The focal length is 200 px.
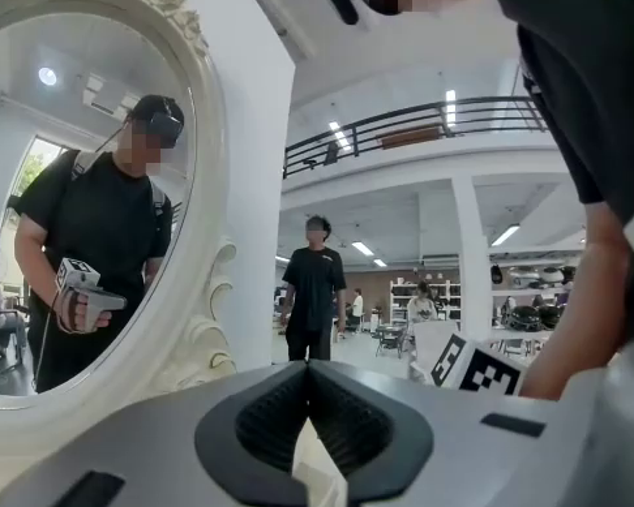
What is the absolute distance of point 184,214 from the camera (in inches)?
9.48

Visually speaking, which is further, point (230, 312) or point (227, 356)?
point (230, 312)

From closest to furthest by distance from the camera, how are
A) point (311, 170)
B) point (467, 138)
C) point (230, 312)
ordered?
point (230, 312) < point (467, 138) < point (311, 170)

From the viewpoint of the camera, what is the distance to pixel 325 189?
2.672 meters

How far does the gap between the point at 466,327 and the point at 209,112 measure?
218.8cm

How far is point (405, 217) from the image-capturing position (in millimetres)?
3244

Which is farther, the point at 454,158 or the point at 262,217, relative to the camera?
the point at 454,158

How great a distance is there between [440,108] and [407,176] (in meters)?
1.370

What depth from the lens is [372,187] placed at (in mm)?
2334

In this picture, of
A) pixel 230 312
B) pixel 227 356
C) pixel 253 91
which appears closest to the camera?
pixel 227 356

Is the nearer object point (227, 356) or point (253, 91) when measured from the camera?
point (227, 356)

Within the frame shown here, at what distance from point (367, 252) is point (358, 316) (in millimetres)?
1732

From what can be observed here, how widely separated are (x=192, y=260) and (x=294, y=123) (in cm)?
460.8

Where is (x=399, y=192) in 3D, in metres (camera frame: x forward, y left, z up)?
(2.318, -1.026, 0.771)

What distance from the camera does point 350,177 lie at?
250.9cm

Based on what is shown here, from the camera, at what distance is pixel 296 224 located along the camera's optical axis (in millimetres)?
3715

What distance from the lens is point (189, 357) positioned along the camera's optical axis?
209 mm

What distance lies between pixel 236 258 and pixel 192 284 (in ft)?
0.399

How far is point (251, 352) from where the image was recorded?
35.3cm

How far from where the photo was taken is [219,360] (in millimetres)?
250

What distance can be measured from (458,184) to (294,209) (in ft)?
7.118

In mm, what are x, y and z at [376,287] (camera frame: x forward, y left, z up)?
(5128, -1607, -902)

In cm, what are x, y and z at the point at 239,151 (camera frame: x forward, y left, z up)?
(36.1, 15.4, 20.9)
